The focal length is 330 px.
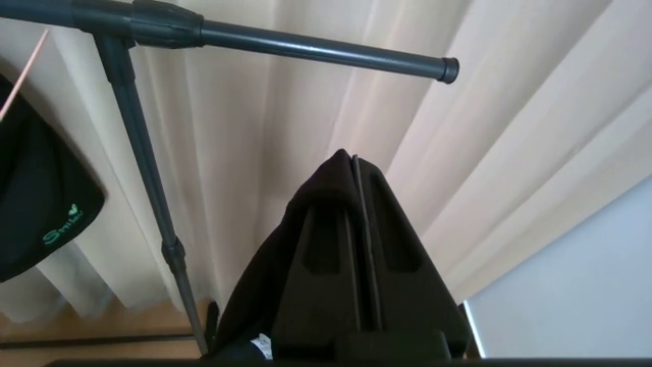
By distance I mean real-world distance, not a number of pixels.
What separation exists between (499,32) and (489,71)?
0.244 ft

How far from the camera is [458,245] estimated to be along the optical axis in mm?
999

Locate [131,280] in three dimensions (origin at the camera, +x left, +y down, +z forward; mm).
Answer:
(629, 317, 1077)

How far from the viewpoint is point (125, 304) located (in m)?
1.153

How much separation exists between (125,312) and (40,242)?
0.699m

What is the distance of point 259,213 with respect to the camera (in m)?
0.906

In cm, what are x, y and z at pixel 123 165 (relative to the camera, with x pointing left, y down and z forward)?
(38.9, -3.6, 64.0)

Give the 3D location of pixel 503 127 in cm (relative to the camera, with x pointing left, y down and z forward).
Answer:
(-34.5, -10.8, 63.4)

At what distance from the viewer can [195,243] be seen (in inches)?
37.01

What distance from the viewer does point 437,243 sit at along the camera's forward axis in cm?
98.8

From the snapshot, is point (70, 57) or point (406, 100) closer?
point (70, 57)

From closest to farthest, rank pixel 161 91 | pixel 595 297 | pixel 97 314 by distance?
pixel 161 91 < pixel 595 297 < pixel 97 314

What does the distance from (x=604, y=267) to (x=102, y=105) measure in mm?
1196

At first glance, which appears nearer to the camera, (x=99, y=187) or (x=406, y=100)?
(x=406, y=100)

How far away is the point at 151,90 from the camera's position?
0.566 meters

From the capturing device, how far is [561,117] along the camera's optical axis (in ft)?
1.992

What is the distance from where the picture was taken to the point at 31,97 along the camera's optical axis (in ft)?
1.634

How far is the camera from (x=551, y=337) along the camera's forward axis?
3.271 feet

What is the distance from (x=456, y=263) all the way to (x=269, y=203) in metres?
0.662

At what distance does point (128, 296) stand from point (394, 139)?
104.9 cm

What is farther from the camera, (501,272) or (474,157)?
(501,272)

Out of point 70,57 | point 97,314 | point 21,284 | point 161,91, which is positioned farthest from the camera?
point 97,314

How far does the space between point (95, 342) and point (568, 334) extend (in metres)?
1.510
